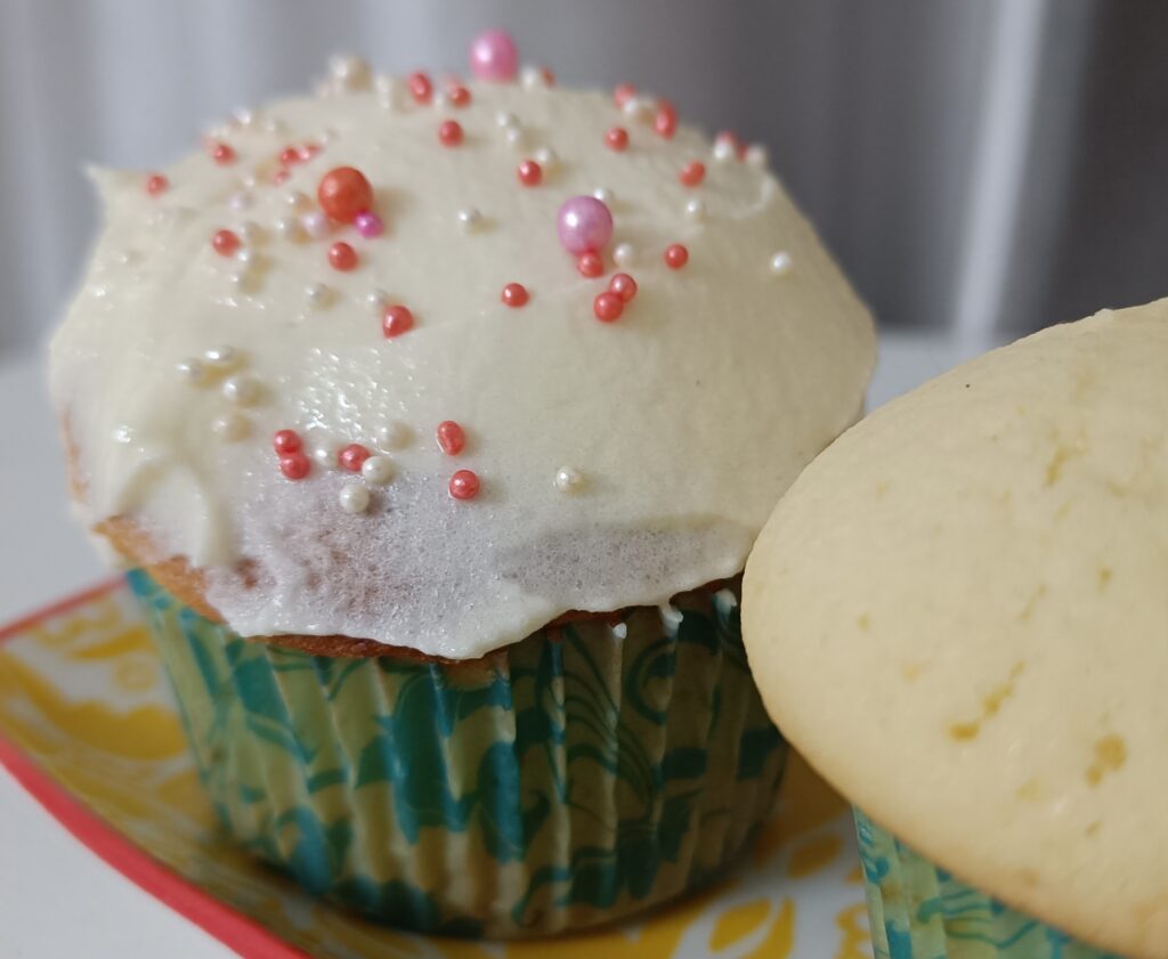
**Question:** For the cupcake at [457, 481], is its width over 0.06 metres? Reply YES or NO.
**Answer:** YES

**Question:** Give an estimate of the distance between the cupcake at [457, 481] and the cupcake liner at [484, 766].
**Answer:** approx. 2.8 centimetres

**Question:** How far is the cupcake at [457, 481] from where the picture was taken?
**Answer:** approx. 16.6 centimetres

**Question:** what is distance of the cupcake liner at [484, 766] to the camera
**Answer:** approx. 17.8 centimetres

